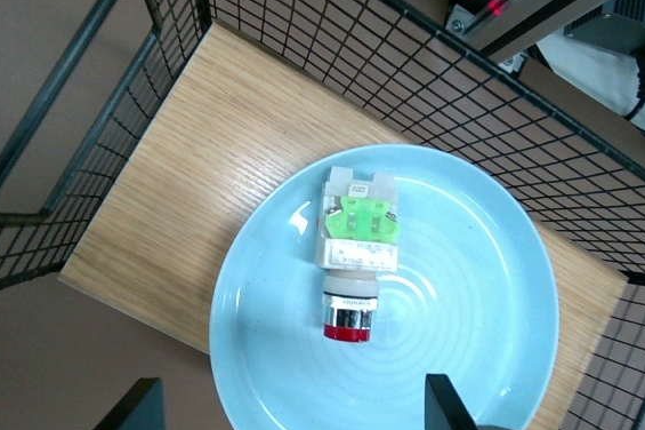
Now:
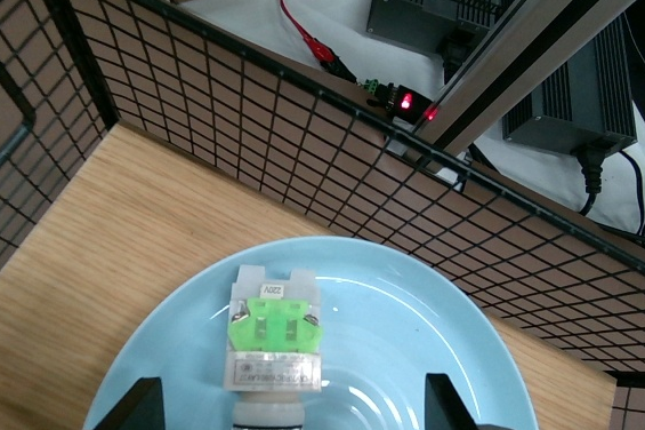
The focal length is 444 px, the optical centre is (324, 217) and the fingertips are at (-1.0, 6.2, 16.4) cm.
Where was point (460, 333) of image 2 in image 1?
[507, 233]
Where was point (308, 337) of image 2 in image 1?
[389, 231]
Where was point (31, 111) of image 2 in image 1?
[161, 22]
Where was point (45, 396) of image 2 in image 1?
[176, 260]
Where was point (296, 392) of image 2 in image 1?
[375, 272]
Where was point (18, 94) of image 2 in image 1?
[156, 9]
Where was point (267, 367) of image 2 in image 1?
[356, 253]
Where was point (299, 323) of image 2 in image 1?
[382, 219]
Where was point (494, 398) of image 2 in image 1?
[526, 286]
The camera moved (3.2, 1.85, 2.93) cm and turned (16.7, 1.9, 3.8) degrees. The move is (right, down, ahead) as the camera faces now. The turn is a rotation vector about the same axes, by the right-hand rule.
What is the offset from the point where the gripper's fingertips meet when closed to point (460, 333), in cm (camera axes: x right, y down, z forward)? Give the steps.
In image 1: (507, 233)
Lens distortion: small
Corrected for the turn = (507, 233) rotated by (-16.7, -1.9, -3.8) degrees = (504, 354)
Parallax in x = 504 - 460 = 44 px
Pixels from centre = 504 - 324 = 180 px
Depth = (focal length * move right - pixels from centre * move ahead) / parallax = (444 * 3.2 - 180 * 2.93) / 44 = (1420.8 - 527.4) / 44 = 893.4 / 44 = 20.3 cm
Right of the camera = (x - centre x) * depth / focal length = (460 - 324) * 20.3 / 444 = 6.2 cm
Down from the camera = (y - centre y) * depth / focal length = (333 - 217) * 20.3 / 444 = 5.3 cm
From the fingertips = (right, down, depth) - fingertips = (6.2, 5.3, 20.3) - (-1.0, 6.2, 16.4) = (7.2, -0.9, 3.9) cm
If I closed now, would that point be between the fingertips? no
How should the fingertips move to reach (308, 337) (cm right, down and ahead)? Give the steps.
In image 1: (389, 231)
Lens distortion: small
Corrected for the turn = (389, 231) rotated by (-16.7, -1.9, -3.8) degrees = (382, 361)
Parallax in x = 382 - 308 = 74 px
Pixels from centre = 382 - 324 = 58 px
Depth = (focal length * move right - pixels from centre * move ahead) / parallax = (444 * 3.2 - 58 * 2.93) / 74 = (1420.8 - 169.94) / 74 = 1250.86 / 74 = 16.9 cm
Right of the camera = (x - centre x) * depth / focal length = (308 - 324) * 16.9 / 444 = -0.6 cm
Down from the camera = (y - centre y) * depth / focal length = (337 - 217) * 16.9 / 444 = 4.6 cm
From the fingertips = (right, down, depth) - fingertips = (-0.6, 4.6, 16.9) - (-1.0, 6.2, 16.4) = (0.4, -1.6, 0.5) cm
If I closed now, would that point be between the fingertips? maybe
